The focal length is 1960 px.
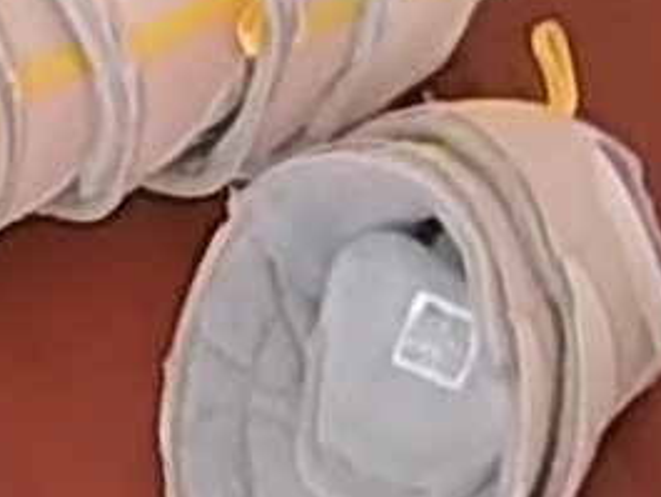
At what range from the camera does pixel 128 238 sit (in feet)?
1.75

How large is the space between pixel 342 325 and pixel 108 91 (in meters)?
0.09

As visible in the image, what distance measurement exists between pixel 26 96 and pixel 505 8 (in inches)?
6.40

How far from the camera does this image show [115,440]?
0.53m

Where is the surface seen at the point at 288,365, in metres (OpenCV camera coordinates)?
(-0.011, 0.031, 0.524)

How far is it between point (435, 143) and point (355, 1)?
0.04 meters

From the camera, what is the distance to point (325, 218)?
1.719ft

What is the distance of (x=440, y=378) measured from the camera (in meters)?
0.51

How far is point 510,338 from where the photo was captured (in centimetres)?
46.1

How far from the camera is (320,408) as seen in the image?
517 millimetres

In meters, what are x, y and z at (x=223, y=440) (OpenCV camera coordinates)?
(-0.028, 0.051, 0.517)

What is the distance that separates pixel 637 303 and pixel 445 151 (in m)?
0.06

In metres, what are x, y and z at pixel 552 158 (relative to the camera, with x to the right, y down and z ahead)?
(0.055, -0.022, 0.491)

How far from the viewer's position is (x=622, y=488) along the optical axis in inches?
20.64

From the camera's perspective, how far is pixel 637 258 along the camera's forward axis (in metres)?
0.49

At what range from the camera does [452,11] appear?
0.52m
